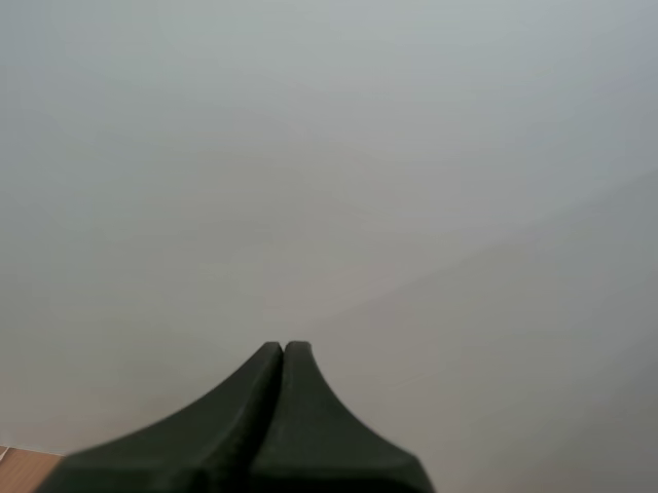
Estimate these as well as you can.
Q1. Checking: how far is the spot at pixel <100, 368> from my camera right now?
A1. 48.4 cm

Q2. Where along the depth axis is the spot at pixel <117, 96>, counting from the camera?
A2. 32.7 cm

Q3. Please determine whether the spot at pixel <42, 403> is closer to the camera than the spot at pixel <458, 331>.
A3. no

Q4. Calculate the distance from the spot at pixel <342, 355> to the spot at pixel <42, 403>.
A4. 42.1 cm

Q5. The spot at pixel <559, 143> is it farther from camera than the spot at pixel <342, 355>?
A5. no

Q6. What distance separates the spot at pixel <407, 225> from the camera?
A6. 35.5 cm

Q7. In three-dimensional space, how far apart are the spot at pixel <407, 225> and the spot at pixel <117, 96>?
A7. 26.8 cm

